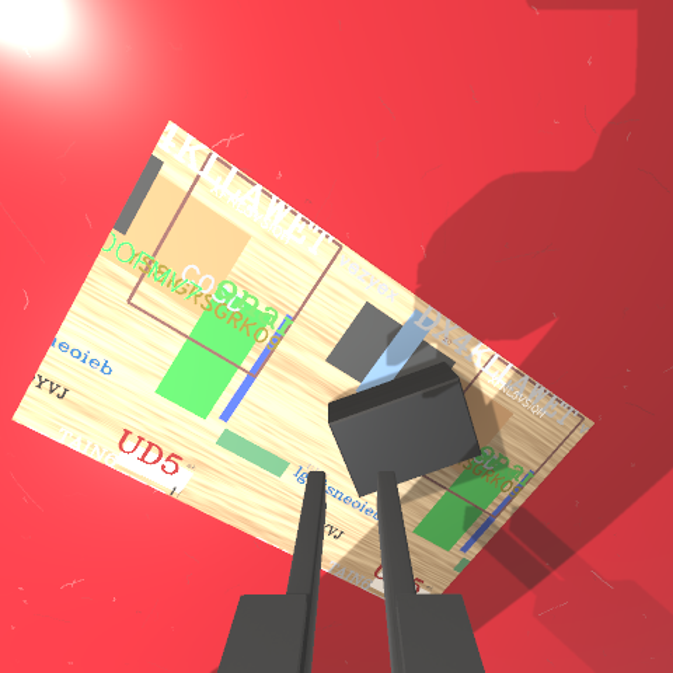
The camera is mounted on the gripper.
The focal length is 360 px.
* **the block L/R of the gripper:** Right.
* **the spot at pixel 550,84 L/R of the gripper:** Right.
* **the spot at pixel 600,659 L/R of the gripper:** Right.
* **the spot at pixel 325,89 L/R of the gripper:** Left.
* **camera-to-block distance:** 0.23 meters.
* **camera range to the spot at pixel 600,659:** 0.34 meters.
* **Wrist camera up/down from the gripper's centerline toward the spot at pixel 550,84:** Up.
